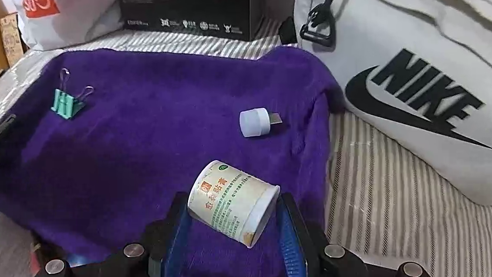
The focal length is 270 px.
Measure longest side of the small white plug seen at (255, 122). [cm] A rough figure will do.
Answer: 4 cm
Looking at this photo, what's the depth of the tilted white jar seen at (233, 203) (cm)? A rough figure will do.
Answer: 10 cm
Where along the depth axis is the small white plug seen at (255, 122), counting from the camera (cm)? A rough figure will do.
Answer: 22 cm
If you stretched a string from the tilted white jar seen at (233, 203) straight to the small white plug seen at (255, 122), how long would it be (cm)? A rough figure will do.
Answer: 13 cm
